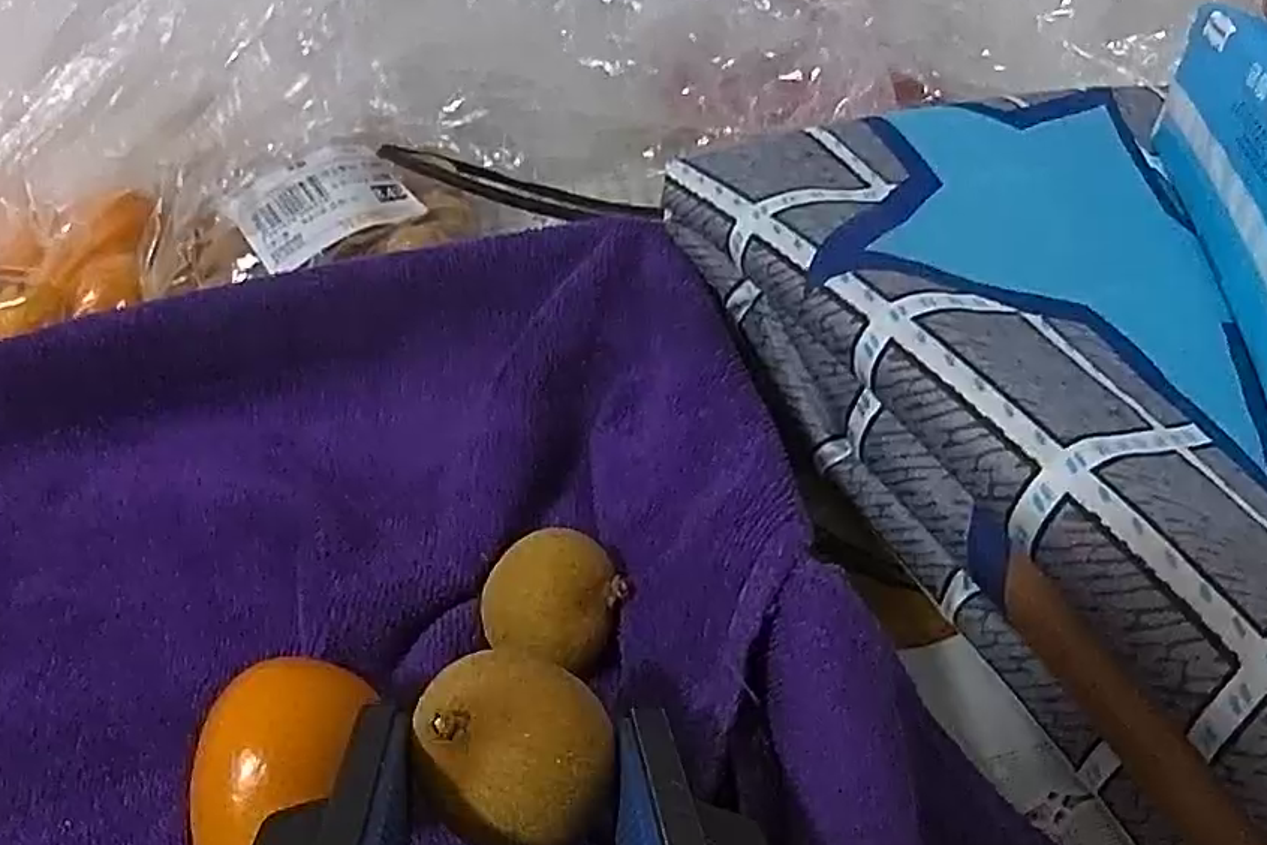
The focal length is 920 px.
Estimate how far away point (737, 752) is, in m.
0.122
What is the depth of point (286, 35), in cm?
29.4
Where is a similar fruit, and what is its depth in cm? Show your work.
Location: (551, 598)
Endpoints: (489, 575), (618, 615)
Apparent span = sqrt((618 - 489)^2 + (615 - 575)^2) = 135 px
Real span: about 2.3 cm
Depth = focal length * real span / apparent span = 920 * 2.3 / 135 = 15.7 cm
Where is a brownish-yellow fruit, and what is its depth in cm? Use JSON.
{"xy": [514, 748], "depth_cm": 11.1}
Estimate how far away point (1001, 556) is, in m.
0.135
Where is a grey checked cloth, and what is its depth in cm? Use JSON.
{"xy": [1245, 561], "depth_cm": 10.4}
